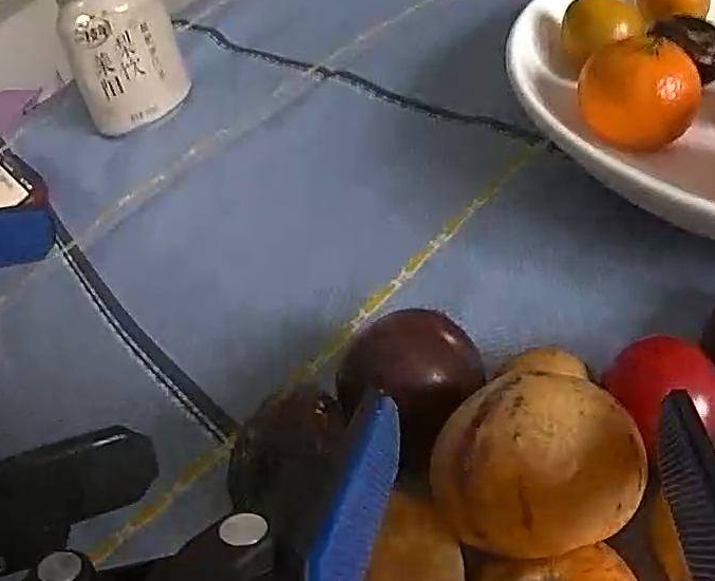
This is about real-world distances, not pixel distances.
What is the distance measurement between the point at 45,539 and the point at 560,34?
0.265 m

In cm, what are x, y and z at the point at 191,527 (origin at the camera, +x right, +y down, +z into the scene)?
(-5.1, 6.8, 17.7)

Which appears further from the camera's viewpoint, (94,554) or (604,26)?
(604,26)

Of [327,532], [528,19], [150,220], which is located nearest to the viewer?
[327,532]

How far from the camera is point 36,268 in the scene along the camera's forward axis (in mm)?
292

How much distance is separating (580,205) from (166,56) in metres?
0.248

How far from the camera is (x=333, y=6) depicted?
0.416m

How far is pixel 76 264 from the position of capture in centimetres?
28.5

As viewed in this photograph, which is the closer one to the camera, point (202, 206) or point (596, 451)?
point (596, 451)

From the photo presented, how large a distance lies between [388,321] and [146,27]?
25.1cm

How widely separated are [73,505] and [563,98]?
219 mm

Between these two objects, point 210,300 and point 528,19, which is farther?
point 528,19

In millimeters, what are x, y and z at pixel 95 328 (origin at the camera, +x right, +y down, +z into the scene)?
(-108, 16, 249)

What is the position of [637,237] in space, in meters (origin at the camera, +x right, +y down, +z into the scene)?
(0.094, -0.018, 0.205)

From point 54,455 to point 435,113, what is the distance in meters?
0.232

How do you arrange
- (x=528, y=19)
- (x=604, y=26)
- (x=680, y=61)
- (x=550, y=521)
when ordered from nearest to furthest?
(x=550, y=521)
(x=680, y=61)
(x=604, y=26)
(x=528, y=19)

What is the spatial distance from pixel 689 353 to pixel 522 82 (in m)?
0.125

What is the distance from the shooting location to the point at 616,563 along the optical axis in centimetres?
11.7

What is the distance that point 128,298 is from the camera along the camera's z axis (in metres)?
0.257

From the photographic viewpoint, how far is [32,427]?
221mm

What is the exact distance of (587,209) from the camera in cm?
22.1

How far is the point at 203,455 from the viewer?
7.64 inches

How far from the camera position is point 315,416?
0.514 ft
